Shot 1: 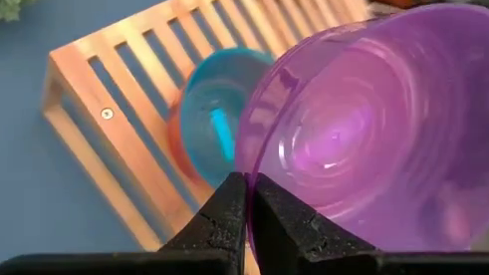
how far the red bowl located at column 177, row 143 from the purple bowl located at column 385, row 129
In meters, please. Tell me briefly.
roughly 0.149 m

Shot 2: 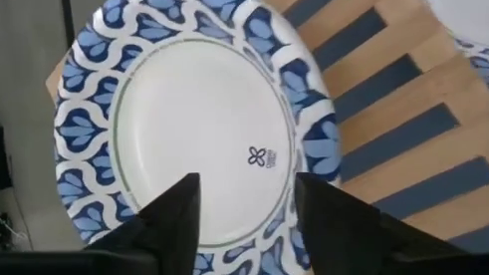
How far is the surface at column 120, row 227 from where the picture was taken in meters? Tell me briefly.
Depth: 0.067 m.

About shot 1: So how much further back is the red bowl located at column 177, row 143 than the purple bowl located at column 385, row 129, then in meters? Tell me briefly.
Depth difference is 0.093 m.

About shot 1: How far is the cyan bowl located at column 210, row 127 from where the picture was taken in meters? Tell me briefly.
Approximately 0.270 m.

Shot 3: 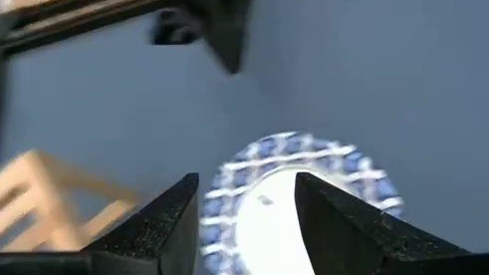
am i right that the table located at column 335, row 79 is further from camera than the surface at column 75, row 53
No

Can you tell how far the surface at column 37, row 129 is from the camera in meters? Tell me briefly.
Somewhere near 0.460 m.

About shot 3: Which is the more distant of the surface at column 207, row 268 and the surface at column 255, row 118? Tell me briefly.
That would be the surface at column 255, row 118.

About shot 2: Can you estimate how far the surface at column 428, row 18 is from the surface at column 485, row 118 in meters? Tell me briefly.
Somewhere around 0.049 m.

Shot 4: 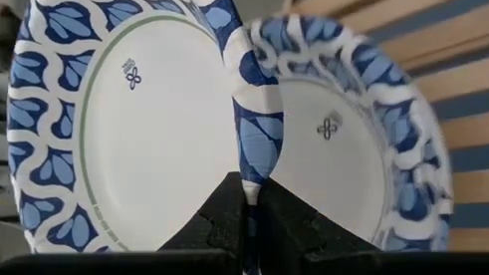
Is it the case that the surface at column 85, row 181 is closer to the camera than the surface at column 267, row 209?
No

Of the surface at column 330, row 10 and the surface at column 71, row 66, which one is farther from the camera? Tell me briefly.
The surface at column 330, row 10 sits farther back.

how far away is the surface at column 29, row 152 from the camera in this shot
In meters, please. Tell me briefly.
Maybe 0.165 m.

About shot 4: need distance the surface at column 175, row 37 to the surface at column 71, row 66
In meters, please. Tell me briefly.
That's roughly 0.069 m.

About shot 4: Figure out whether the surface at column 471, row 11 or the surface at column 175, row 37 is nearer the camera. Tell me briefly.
The surface at column 175, row 37 is in front.

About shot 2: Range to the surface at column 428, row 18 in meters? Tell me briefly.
About 0.148 m.

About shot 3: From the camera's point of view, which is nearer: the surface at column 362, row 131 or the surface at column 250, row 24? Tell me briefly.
That would be the surface at column 362, row 131.

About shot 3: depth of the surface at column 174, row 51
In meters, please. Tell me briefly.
I'd estimate 0.460 m.

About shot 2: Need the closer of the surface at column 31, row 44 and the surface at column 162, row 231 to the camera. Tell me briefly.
Should be the surface at column 162, row 231.

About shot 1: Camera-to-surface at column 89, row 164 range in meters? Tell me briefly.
0.373 m, roughly.

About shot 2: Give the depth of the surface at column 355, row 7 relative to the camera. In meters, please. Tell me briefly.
That's 0.161 m.

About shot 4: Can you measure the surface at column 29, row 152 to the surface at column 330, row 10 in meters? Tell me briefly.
0.208 m

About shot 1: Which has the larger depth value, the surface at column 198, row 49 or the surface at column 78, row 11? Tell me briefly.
Looks like the surface at column 78, row 11.

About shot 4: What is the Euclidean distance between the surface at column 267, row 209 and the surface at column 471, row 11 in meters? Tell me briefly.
About 0.174 m.

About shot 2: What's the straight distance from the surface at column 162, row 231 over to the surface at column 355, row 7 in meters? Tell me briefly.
About 0.145 m.

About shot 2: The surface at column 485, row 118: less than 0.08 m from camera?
No

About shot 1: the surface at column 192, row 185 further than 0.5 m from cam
No

